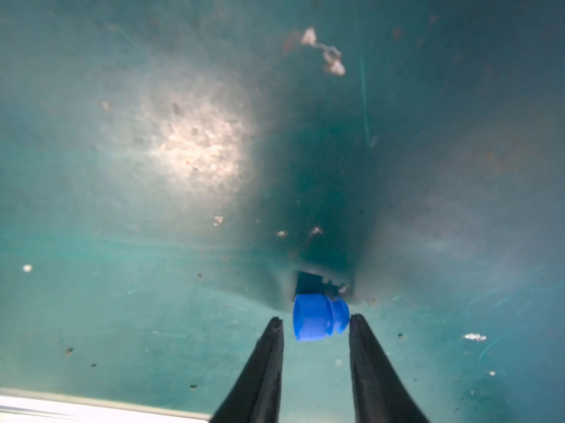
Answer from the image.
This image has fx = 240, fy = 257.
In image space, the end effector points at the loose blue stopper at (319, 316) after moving up.
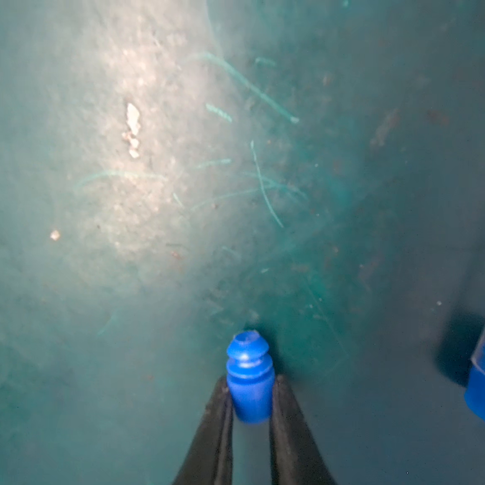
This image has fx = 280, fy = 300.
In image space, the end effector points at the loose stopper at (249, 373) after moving up.
